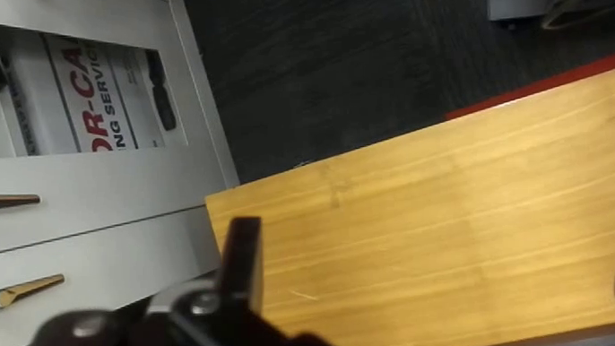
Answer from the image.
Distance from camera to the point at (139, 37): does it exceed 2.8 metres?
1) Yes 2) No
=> 2)
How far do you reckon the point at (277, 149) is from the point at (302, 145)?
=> 0.06 metres.
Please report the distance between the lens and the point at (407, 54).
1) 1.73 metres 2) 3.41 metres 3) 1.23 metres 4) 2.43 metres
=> 3)
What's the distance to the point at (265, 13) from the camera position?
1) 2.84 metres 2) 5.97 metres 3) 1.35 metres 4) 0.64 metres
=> 3)
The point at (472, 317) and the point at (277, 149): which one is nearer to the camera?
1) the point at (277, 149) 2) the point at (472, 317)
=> 2)
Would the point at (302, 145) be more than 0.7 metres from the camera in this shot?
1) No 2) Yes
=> 2)
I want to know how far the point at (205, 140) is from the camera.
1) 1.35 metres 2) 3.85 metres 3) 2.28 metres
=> 1)
